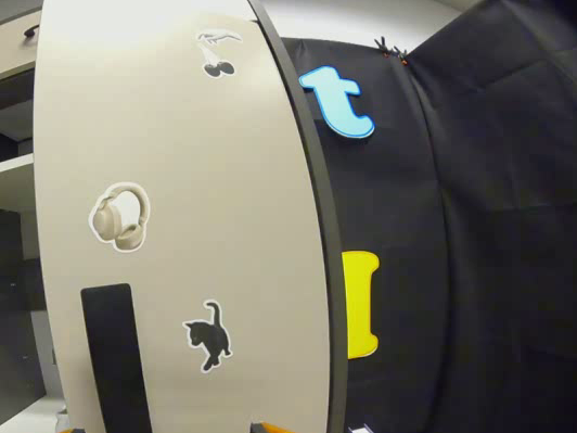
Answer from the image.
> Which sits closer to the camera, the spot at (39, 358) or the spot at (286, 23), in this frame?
spot at (39, 358)
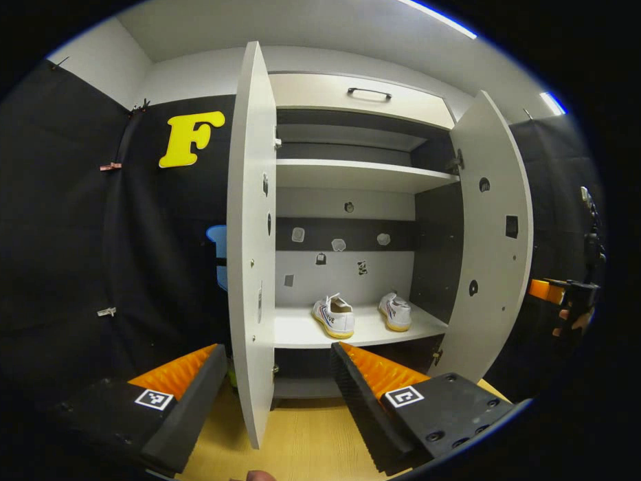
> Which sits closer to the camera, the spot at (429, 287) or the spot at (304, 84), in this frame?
spot at (304, 84)
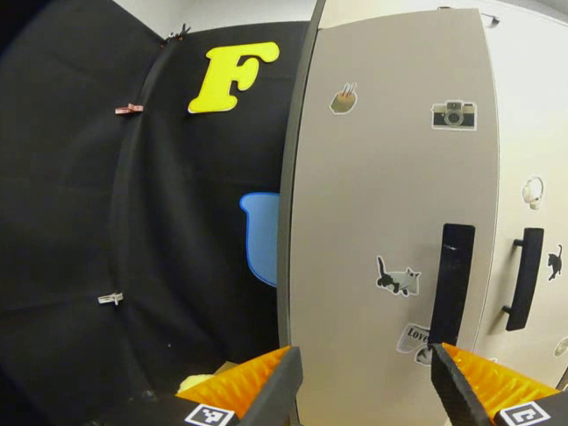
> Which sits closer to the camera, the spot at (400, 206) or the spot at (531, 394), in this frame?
spot at (531, 394)
